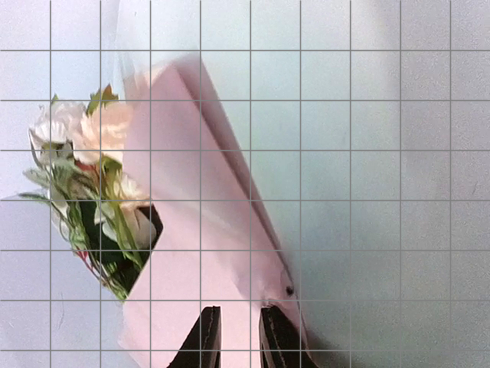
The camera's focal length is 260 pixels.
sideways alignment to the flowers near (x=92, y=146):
left: 9.9 cm
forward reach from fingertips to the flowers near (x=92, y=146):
8.8 cm
